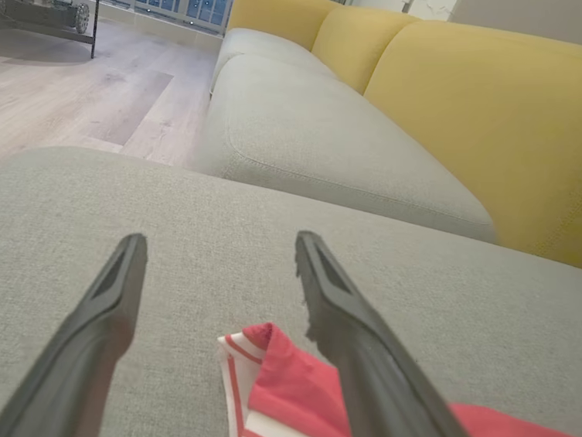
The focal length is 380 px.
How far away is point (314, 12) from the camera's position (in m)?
2.379

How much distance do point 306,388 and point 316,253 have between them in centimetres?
13.0

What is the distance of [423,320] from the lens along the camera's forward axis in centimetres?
33.7

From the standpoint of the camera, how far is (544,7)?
128.6 centimetres

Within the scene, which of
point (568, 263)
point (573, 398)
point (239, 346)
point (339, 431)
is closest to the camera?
point (339, 431)

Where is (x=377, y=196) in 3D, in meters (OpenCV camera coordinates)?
(0.145, -0.039, 0.693)

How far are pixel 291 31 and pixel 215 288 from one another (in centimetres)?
250.9

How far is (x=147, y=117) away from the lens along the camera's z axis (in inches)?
56.74

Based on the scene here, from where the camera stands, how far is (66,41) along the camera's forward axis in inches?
78.07

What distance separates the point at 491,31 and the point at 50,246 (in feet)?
4.087

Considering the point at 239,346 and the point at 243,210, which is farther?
the point at 243,210

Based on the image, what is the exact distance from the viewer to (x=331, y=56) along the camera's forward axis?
206.2cm

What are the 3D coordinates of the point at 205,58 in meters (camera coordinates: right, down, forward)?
(-0.632, -1.200, 2.690)

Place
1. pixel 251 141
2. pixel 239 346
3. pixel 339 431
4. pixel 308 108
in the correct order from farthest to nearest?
pixel 308 108
pixel 251 141
pixel 239 346
pixel 339 431

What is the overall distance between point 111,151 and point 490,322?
111.3cm

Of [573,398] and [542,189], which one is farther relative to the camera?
[542,189]

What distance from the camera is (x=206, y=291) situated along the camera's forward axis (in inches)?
10.83

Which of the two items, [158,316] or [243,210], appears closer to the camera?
[158,316]

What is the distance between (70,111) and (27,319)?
4.327 ft

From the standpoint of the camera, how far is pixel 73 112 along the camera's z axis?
1263 mm

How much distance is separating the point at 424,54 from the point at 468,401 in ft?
3.969

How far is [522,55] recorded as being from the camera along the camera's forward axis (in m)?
0.915

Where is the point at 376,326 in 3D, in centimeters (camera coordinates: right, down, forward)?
(1.6, 2.0, 7.9)
